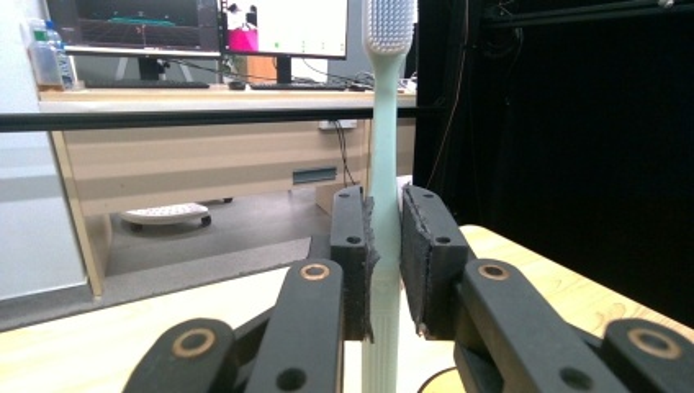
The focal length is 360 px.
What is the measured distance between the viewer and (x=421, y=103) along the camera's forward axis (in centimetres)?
138.7

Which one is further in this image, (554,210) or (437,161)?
(437,161)

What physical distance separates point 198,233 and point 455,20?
1510mm

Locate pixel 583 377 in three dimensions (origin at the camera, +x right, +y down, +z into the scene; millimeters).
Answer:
(32, 25, 48)

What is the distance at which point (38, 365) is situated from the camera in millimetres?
301

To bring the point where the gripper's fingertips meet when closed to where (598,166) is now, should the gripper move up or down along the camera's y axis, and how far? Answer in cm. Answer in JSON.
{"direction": "up", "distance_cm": 9.8}

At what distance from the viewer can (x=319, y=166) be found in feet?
5.195

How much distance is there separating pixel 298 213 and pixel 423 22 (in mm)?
1225

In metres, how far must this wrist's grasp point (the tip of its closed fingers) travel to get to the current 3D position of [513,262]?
0.445

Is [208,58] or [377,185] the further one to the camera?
[208,58]

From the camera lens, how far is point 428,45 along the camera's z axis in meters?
1.307

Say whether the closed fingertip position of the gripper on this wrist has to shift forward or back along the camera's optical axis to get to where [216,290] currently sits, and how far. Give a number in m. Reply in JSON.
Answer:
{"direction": "forward", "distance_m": 0.297}

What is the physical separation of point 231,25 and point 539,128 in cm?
131.6

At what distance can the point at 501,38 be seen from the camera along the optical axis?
1.294m

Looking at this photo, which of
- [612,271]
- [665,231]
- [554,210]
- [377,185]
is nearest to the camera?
[377,185]

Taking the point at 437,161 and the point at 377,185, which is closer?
the point at 377,185

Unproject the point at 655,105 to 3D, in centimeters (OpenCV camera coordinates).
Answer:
(78.8, -23.3, 90.1)

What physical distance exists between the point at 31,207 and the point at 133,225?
762 millimetres

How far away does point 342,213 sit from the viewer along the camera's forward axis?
9.1 centimetres

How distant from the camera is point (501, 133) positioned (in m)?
1.381

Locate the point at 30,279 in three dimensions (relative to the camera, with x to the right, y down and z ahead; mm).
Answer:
(-1066, 277, 1185)

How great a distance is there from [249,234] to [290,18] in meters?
1.054

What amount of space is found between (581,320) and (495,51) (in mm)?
1189

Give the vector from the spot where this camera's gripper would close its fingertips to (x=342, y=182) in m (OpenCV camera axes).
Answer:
(-0.030, -0.074, 1.554)

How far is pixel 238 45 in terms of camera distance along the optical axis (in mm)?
1582

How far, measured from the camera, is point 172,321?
35.7 cm

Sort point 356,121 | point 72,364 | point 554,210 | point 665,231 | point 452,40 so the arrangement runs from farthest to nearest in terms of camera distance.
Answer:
point 356,121
point 452,40
point 554,210
point 665,231
point 72,364
